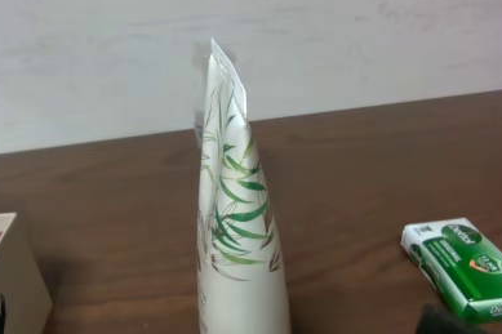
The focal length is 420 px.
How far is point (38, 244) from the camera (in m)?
0.409
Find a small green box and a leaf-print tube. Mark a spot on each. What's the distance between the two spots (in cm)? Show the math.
Small green box: pixel (487, 289), depth ≈ 27.4 cm
Leaf-print tube: pixel (243, 306), depth ≈ 17.9 cm
Offset in the image plane ≈ 17.1 cm
Depth offset = 27.4 − 17.9 = 9.5 cm
Distance = √(offset in the image plane² + depth offset²) = √(17.1² + 9.5²) = 19.6 cm
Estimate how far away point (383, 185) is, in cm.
44.0
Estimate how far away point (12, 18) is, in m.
0.509
